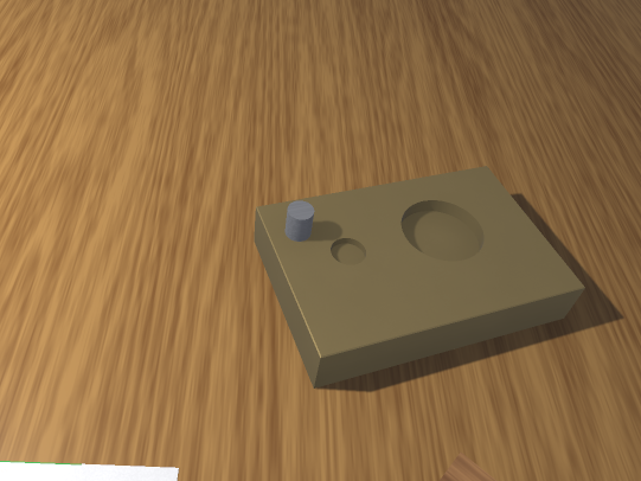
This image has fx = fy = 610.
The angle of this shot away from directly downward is 43°.
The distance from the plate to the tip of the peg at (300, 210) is 0.6 in.
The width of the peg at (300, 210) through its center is 0.5 in.
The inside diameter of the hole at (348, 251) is 0.7 in.
